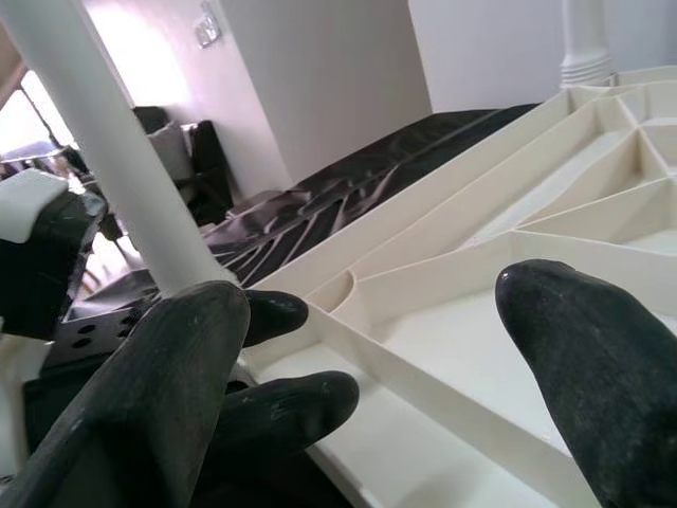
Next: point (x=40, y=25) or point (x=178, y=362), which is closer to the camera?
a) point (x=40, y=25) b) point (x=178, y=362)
b)
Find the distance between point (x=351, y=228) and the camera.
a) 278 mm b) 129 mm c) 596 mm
a)
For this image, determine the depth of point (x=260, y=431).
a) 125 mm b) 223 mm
a)
